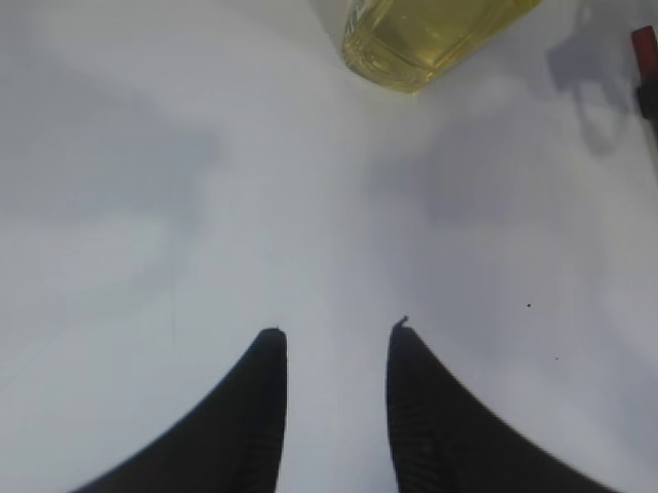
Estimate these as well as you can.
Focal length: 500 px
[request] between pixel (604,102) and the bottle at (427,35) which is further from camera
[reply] Pixel (604,102).
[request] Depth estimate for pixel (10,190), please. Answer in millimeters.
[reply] About 268 mm.
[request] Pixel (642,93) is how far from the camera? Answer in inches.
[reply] About 13.6 in.
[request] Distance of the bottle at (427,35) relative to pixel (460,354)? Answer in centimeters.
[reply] About 19.1 cm.
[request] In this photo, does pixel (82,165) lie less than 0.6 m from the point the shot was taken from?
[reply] Yes.
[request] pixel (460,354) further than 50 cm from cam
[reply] No.
